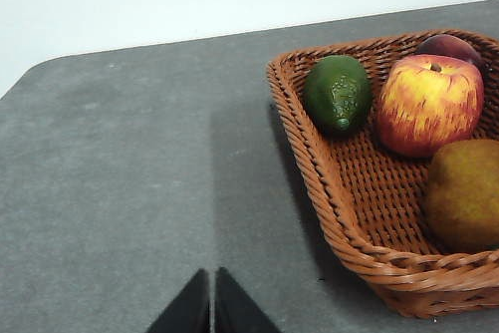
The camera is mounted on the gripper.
The green fruit seen at (337, 93) width? Give it in cm. Format: JSON
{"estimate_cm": 5.3}
Which of the green fruit seen at (337, 93) and the apple seen at (431, 95) is at the front, depth-wise? Format: JSON
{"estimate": "apple"}
What is the distance between the camera and the wicker basket seen at (366, 189)? Give it in cm. Format: JSON
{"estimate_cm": 31.9}
